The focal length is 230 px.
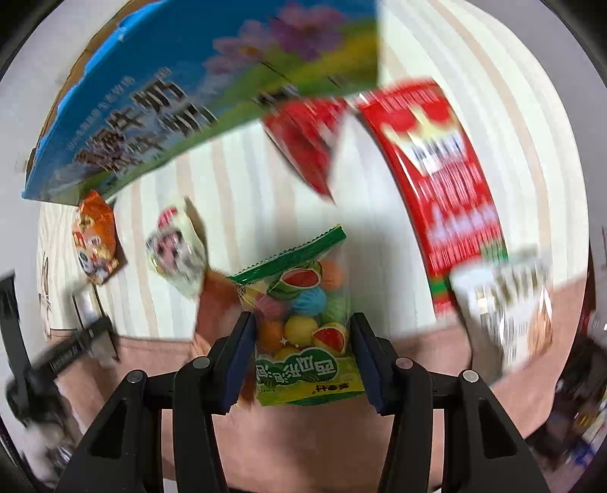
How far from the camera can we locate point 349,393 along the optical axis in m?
0.099

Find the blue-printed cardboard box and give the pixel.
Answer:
[196, 83]

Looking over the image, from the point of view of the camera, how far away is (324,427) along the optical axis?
14.4 cm

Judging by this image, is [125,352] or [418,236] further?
[125,352]

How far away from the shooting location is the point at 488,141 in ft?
0.376

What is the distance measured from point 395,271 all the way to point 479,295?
0.058 m

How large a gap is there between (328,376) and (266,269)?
2.34 inches

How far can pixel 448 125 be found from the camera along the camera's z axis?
11.6 centimetres

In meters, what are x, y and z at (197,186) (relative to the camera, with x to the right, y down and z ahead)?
(-0.086, -0.053, 0.152)

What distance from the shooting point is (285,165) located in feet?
0.468

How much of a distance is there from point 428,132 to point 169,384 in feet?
0.599

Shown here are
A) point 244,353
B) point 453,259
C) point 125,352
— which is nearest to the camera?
point 244,353

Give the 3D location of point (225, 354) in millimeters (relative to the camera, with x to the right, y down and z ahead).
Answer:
(-34, 36, 79)

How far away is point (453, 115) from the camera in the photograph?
11.3 centimetres

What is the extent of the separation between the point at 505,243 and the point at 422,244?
6.0 cm

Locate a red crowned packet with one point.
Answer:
(440, 171)

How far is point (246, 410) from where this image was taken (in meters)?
0.153

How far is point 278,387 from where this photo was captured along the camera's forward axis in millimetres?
103

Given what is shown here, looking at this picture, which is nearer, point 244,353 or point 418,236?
point 244,353
